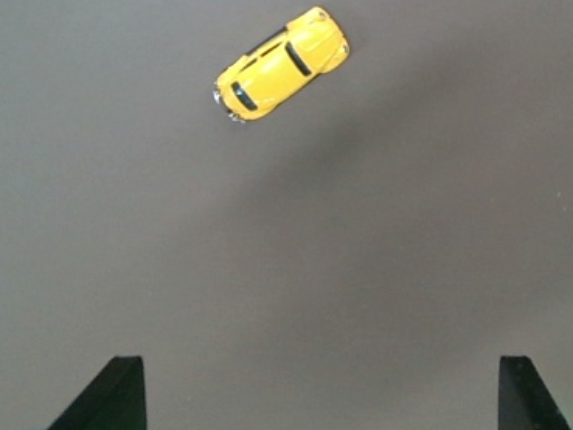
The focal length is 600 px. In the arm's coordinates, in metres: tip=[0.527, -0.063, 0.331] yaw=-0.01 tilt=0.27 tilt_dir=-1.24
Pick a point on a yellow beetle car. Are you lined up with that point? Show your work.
Yellow beetle car: at (281, 64)
Spot straight below the gripper: (309, 82)
Gap right in the picture ~ -0.020 m
Gap up in the picture ~ 0.020 m
Picture right, in the arm's axes = (cos(yaw), sin(yaw)) = (cos(-0.01), sin(-0.01)) = (1.000, -0.010)
Picture up, in the arm's axes = (-sin(yaw), cos(yaw)) = (0.010, 1.000)
Move = gap right * picture right + gap up * picture up = -0.020 * (1.000, -0.010) + 0.020 * (0.010, 1.000) = (-0.020, 0.020) m
Target = tip + move = (0.527, -0.063) + (-0.020, 0.020) = (0.507, -0.043) m
Distance to move = sqrt((-0.020)**2 + 0.020**2) = 0.028 m
Lined up (within 0.02 m)? 0.028 >= 0.02, so no
